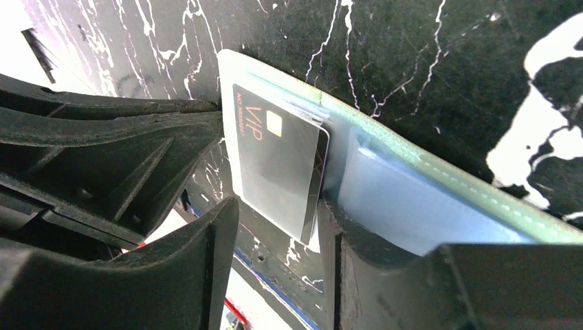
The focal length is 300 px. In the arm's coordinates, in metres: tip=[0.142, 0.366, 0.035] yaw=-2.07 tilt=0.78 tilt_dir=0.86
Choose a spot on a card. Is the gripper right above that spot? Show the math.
Card: pixel (282, 141)
Going straight down, the gripper lands at: (282, 198)
Offset right in the image: about -0.001 m
Offset up in the image: about 0.034 m
Image right, in the arm's axes = (cos(yaw), sin(yaw)) = (cos(-2.07), sin(-2.07)) = (-0.479, -0.878)
Image up, in the arm's axes = (-sin(yaw), cos(yaw)) = (0.878, -0.479)
Move = offset right * image right + offset up * image up = -0.001 * (-0.479, -0.878) + 0.034 * (0.878, -0.479) = (0.030, -0.015) m
New position = tip + move = (0.142, 0.366) + (0.030, -0.015) = (0.172, 0.351) m
Distance to move = sqrt(0.030^2 + (-0.015)^2) = 0.034 m
Lined up (within 0.02 m)? 0.034 >= 0.02, so no
